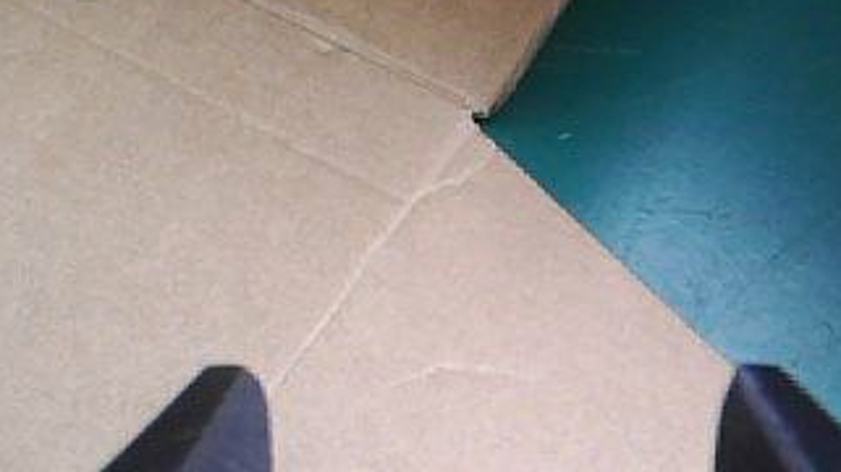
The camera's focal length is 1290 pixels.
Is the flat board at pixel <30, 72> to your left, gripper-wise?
Yes.
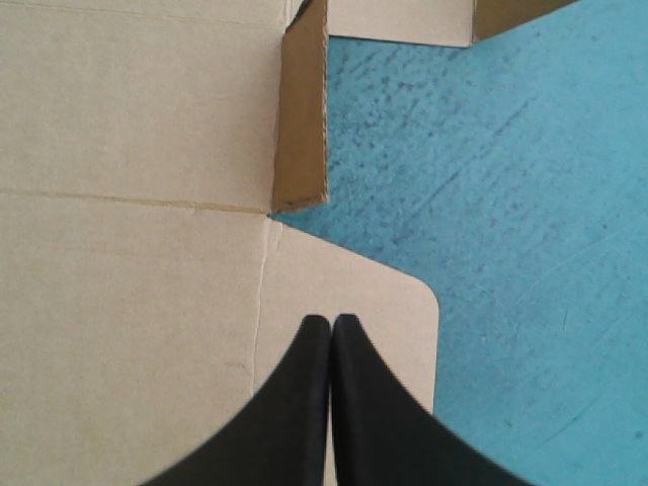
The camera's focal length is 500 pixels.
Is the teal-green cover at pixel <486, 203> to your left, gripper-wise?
No.
